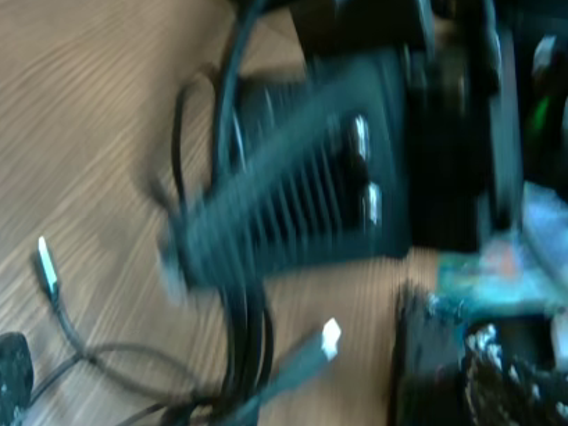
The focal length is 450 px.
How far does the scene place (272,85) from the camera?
0.14 metres

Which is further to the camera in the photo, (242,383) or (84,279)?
(84,279)

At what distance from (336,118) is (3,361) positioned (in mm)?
99

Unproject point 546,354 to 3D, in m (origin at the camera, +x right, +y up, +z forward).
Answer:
(0.183, -0.099, 0.326)

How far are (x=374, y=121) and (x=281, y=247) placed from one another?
0.05 meters

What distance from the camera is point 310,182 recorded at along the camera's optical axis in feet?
0.42

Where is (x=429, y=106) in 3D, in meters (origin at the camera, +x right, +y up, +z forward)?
(0.046, 0.034, 0.144)

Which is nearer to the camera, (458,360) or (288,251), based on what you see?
(288,251)

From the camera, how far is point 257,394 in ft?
0.53

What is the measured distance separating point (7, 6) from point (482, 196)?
58.2 centimetres

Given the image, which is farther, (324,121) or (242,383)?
(242,383)

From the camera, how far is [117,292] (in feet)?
1.23

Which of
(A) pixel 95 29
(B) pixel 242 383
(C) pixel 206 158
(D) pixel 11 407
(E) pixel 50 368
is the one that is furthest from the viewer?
(A) pixel 95 29

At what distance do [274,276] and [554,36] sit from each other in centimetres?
16.0

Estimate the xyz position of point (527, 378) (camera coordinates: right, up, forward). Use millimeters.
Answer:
(42, -28, 80)

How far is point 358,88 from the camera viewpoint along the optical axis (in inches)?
5.14

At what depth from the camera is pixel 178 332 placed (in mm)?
382

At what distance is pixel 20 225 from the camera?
366 mm

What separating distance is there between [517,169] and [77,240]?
35.1 centimetres

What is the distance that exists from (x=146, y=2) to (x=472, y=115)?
63.7 cm

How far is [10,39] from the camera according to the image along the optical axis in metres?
0.48

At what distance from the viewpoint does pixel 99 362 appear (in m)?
0.34

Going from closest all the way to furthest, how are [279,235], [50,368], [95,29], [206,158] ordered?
[279,235] < [50,368] < [206,158] < [95,29]
